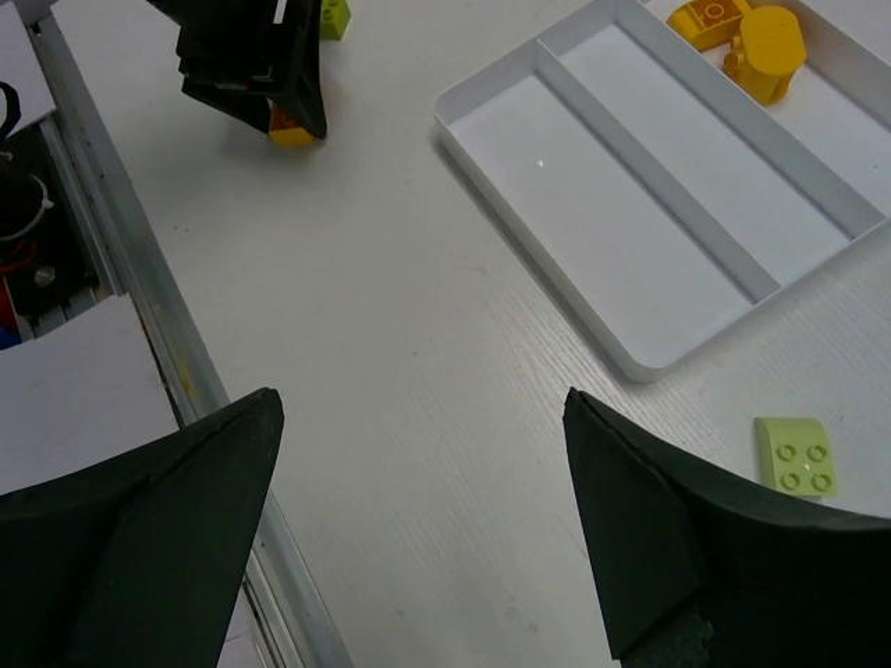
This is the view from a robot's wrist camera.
Distance from the end of the fingers to the green brick at x=794, y=444, please. Measure in centimetres. Tell me briefly.

26.7 centimeters from the fingertips.

